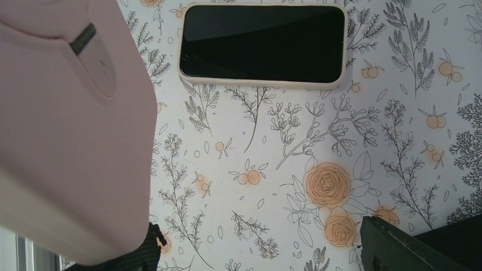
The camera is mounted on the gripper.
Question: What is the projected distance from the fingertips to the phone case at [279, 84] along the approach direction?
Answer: Roughly 15.6 cm ahead of the tips.

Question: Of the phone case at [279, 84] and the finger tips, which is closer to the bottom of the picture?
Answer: The finger tips are nearer the bottom of the picture than the phone case at [279, 84].

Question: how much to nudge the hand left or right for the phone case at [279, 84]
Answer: I'd say 1.4 cm right.

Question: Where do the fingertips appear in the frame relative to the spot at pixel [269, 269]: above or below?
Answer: In the frame, the fingertips are above the spot at pixel [269, 269].

